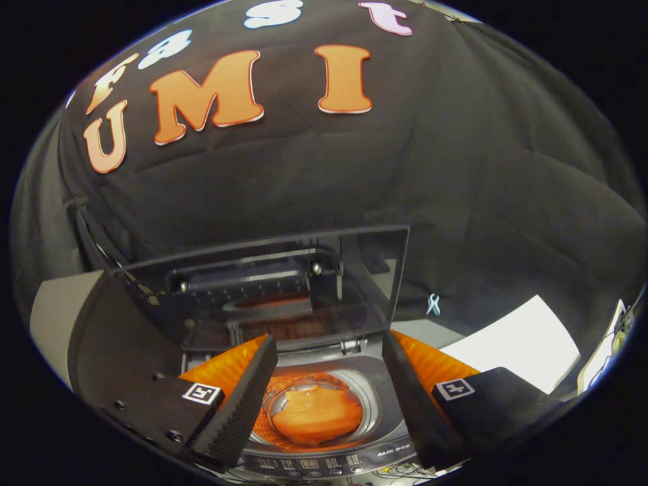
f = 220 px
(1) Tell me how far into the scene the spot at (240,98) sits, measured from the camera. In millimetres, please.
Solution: The camera is 490 millimeters from the spot at (240,98).
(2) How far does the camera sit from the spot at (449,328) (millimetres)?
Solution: Its depth is about 1025 millimeters.
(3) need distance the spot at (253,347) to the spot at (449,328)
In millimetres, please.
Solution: roughly 1274 millimeters
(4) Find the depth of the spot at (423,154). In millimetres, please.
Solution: Somewhere near 659 millimeters.
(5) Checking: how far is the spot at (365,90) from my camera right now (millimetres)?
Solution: Looks like 516 millimeters.
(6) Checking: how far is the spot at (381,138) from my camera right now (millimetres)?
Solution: I'd say 622 millimeters.
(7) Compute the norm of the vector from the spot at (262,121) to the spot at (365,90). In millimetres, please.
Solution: I'd say 332 millimeters.
